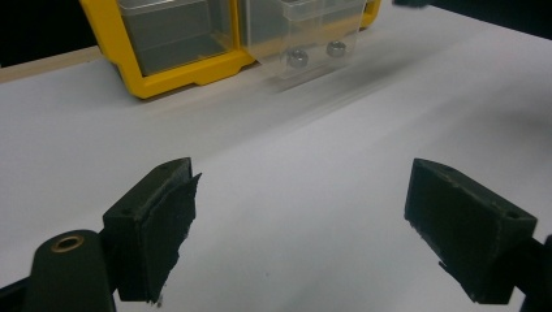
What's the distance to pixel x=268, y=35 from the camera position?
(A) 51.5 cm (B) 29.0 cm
B
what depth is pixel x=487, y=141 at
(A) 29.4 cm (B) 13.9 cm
A
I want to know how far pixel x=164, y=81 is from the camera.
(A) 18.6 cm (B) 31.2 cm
B
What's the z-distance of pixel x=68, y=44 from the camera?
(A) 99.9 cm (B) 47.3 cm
B
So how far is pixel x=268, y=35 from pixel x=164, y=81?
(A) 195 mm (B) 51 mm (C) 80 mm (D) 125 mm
D
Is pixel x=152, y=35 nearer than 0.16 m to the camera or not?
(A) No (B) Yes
A
